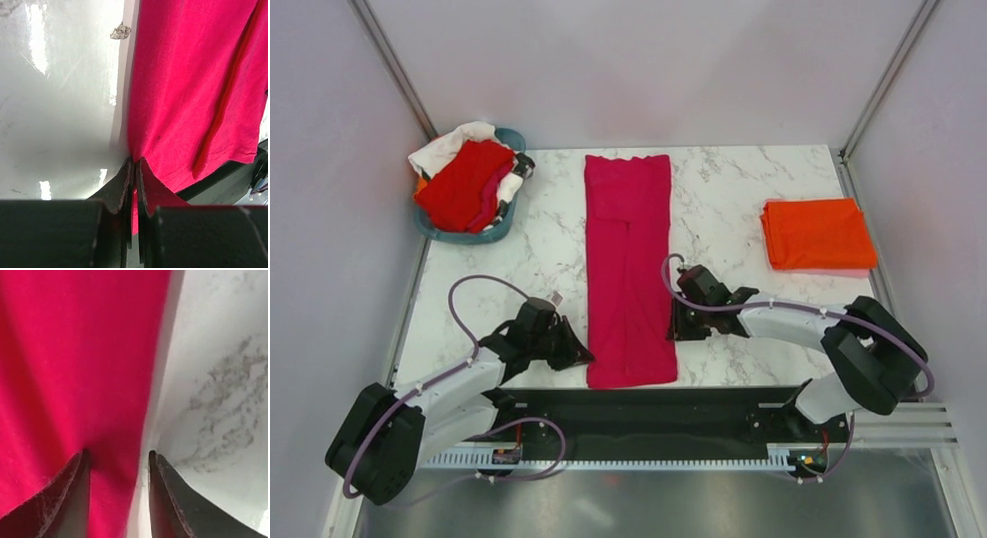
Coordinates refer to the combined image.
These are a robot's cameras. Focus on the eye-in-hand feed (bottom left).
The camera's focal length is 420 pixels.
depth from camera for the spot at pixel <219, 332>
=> It's 12.2 cm away.
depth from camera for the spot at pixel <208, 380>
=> It's 13.0 cm away.
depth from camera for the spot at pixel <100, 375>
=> It's 14.0 cm away.
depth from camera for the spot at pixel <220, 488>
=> It's 14.7 cm away.
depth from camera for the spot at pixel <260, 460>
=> It's 13.6 cm away.
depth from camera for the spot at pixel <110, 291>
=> It's 12.7 cm away.
